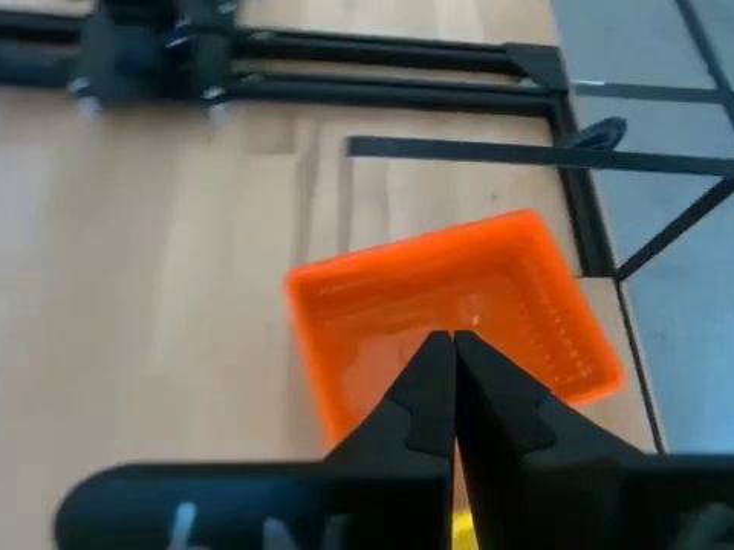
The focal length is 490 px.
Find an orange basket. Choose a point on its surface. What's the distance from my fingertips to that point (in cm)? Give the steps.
Where the fingertips would meet: at (456, 358), depth: about 10.9 cm
Orange basket: at (477, 277), depth: about 32.2 cm
Forward = object depth - fingertip depth = 32.2 - 10.9 = 21.3 cm
Right of the fingertips: about 3.5 cm
Down from the fingertips: about -1.7 cm
Straight-line distance = sqrt(forward^2 + right^2 + down^2) = sqrt(21.3^2 + 3.5^2 + (-1.7)^2) = 21.7 cm
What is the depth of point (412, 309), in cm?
31.0
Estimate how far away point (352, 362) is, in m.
0.289
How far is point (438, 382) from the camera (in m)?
0.078
